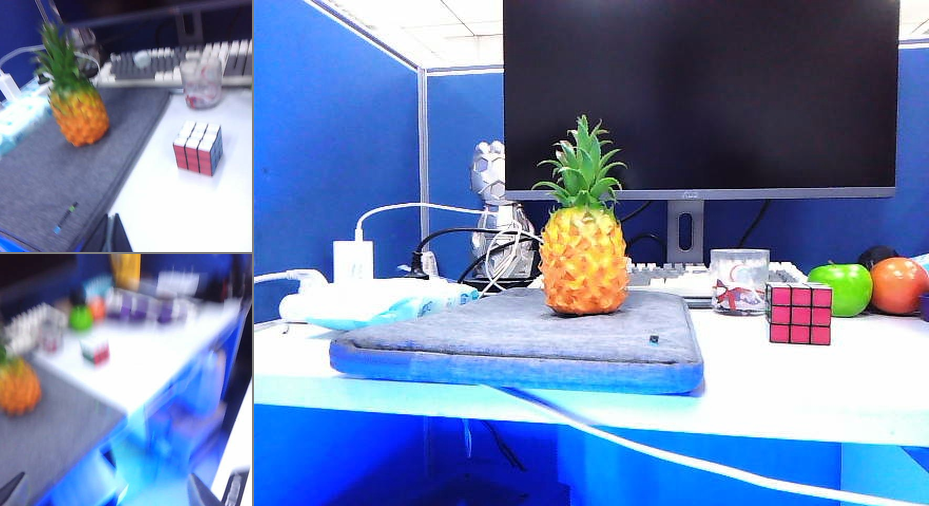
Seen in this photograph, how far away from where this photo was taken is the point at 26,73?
2.731 ft

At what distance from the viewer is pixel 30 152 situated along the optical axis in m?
0.50

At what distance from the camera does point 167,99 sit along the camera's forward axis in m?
0.54

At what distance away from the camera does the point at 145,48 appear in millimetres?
751

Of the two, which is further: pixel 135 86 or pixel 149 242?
pixel 135 86

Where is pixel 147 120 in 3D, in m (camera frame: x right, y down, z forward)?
(0.043, -0.011, 0.484)

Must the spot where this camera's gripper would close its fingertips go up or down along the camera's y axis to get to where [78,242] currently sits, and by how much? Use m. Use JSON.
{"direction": "down", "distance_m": 0.115}

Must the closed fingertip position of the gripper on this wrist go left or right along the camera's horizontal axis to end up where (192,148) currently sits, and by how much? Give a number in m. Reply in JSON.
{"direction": "right", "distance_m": 0.102}

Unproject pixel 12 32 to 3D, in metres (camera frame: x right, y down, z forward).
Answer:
(-0.361, -0.300, 0.777)

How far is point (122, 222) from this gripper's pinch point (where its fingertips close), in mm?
266

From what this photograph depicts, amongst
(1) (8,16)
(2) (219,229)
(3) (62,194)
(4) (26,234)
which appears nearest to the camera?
(2) (219,229)

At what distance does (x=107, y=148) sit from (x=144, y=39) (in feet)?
1.41

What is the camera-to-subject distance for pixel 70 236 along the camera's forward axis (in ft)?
1.04

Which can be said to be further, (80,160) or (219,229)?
(80,160)

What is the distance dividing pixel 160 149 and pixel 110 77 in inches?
12.35

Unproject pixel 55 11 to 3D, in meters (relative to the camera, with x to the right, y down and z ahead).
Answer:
(-0.187, -0.305, 0.643)

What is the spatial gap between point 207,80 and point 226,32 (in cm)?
23.4

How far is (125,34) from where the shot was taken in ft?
2.33

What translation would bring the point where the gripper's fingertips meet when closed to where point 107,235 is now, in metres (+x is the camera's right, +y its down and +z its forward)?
(-0.001, 0.003, -0.009)

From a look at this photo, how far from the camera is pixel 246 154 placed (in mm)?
375

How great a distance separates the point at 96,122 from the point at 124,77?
235mm

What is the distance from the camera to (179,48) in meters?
0.64

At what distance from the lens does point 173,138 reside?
17.82 inches

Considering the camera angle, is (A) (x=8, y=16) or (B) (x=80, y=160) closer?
(B) (x=80, y=160)

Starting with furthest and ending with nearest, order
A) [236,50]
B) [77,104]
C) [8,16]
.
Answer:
[8,16], [236,50], [77,104]

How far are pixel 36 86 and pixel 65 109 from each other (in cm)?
40.1

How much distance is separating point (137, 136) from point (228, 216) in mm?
206
